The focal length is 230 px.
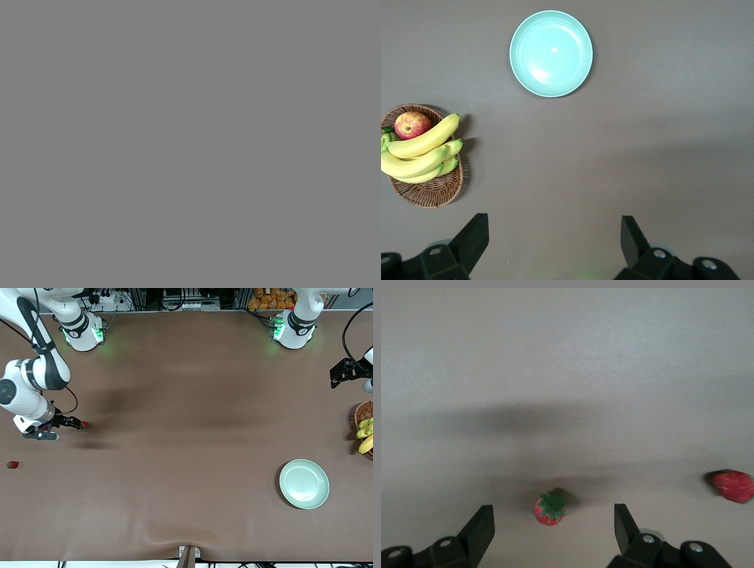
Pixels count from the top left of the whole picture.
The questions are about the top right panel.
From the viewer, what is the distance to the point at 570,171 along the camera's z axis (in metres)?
0.61

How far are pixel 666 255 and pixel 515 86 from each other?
21.31 inches

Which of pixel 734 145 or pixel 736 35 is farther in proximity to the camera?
pixel 734 145

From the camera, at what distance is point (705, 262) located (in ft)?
0.32

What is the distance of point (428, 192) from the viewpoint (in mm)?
624

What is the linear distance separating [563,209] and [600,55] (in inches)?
16.40

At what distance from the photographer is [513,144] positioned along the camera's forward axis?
0.60m

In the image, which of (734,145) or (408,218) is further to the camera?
(408,218)

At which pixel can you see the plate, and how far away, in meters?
(550, 53), 0.554 meters

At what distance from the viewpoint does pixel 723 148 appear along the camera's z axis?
1.927ft

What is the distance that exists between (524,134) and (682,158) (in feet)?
1.39

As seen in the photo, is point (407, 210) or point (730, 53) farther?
point (407, 210)

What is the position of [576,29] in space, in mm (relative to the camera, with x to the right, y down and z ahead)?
(17, -269, 532)

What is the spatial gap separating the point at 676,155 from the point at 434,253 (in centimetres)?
60.1

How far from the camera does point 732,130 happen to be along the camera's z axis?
1.899 feet

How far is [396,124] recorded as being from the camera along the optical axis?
1.754 feet

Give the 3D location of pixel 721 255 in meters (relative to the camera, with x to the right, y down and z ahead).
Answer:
(0.435, 0.321, 0.639)

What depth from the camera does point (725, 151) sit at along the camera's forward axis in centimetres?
58.9
